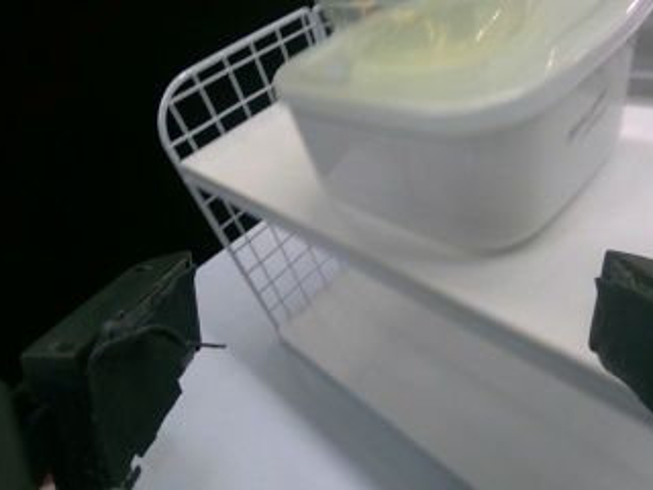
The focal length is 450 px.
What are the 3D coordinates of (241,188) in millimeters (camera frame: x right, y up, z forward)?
(-49, 33, 262)

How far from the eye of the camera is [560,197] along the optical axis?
0.512ft

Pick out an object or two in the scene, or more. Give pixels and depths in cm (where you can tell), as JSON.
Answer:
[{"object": "white wire rack", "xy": [231, 219]}, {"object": "white lidded container", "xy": [466, 131], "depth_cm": 12.6}]

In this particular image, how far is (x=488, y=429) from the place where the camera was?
0.296 meters

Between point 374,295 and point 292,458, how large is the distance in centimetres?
15.8

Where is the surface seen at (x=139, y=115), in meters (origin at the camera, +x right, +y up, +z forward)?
(-0.450, 0.314, 1.100)

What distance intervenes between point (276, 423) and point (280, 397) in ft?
0.079

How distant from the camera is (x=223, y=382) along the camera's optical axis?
1.391 ft

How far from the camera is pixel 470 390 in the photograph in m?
0.320

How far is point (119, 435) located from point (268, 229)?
0.519 metres

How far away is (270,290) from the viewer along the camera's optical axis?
19.61 inches

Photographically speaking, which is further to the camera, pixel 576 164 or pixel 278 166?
pixel 278 166

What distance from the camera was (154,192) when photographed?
1.182 meters

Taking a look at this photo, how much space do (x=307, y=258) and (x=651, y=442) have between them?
1.172ft

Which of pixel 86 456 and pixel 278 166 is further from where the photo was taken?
pixel 278 166

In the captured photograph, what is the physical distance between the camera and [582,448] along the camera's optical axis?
26.8 cm

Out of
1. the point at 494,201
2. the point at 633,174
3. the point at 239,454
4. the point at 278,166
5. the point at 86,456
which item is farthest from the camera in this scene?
the point at 239,454

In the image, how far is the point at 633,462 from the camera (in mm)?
253
